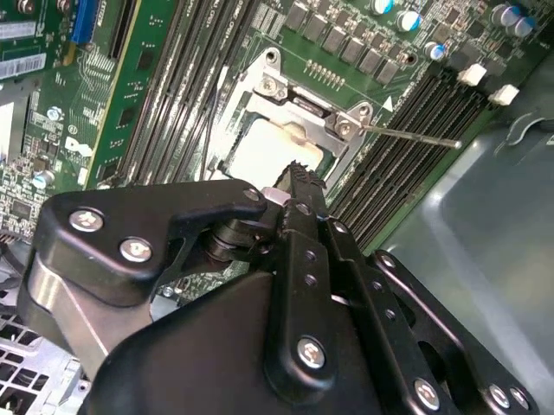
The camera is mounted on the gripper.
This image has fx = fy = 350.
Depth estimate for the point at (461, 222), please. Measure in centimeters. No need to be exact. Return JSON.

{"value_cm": 18}

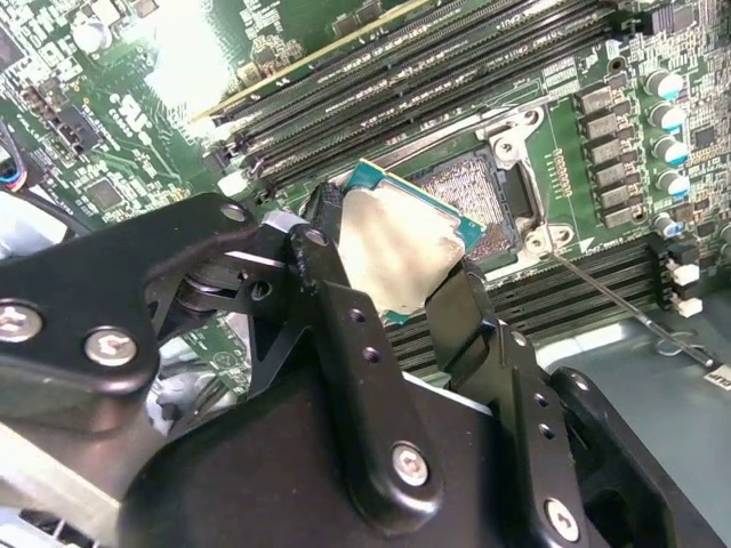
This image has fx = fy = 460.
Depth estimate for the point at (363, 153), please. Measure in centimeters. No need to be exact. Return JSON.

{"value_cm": 17}

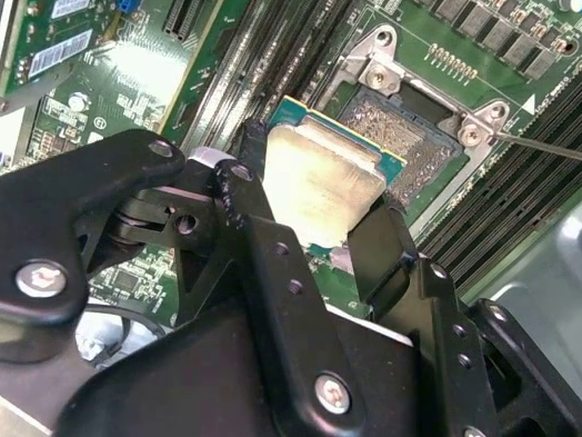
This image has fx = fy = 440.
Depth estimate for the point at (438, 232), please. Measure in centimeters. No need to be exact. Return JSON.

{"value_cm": 21}

